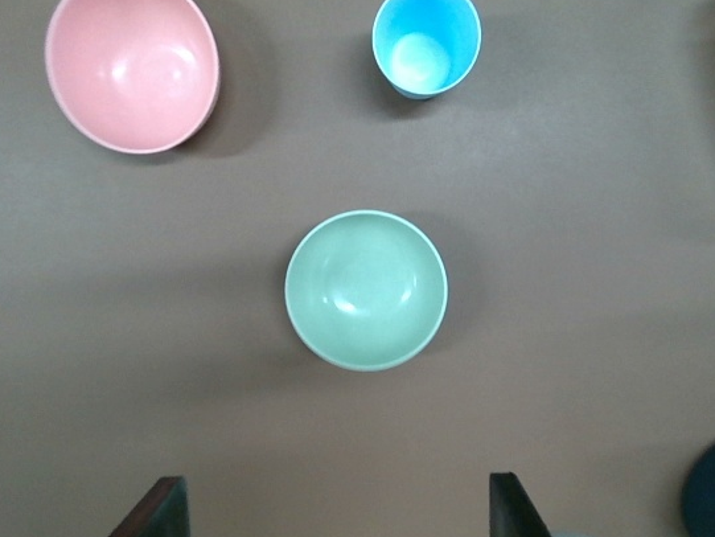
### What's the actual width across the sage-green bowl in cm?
14.1

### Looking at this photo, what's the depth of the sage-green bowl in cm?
46.9

